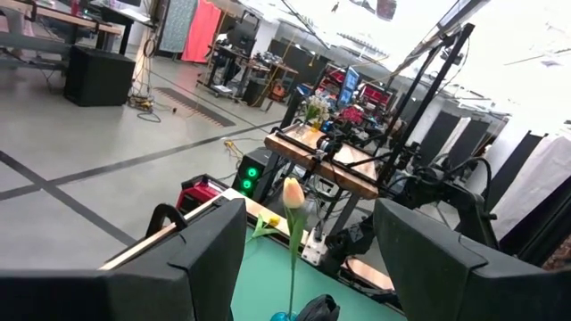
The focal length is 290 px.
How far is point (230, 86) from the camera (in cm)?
603.8
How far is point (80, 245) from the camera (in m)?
1.546
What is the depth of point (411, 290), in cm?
8.1
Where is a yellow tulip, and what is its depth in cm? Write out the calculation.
Pixel: (294, 199)
Endpoints: (293, 178), (293, 208)
Apparent span = 208 - 178 = 30 px
Actual span ≈ 4.3 cm
Distance from the camera = focal length * actual span / apparent span = 290 * 4.3 / 30 = 41.6 cm
